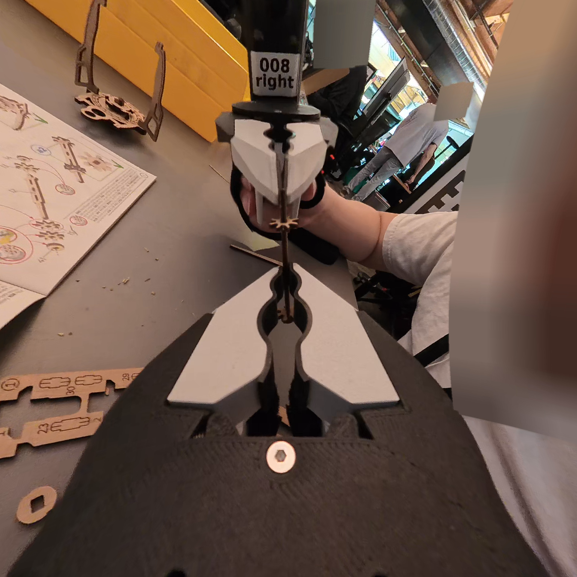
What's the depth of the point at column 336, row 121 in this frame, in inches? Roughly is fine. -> Close to 71 in.
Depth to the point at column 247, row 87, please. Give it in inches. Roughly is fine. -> Maybe 17 in.
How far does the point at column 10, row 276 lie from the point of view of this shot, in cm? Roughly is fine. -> Somewhere near 12 cm.
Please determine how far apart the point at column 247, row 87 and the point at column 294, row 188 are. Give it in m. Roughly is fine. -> I get 0.44 m.
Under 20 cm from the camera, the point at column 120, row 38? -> no
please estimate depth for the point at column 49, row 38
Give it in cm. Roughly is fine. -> 25 cm or so.
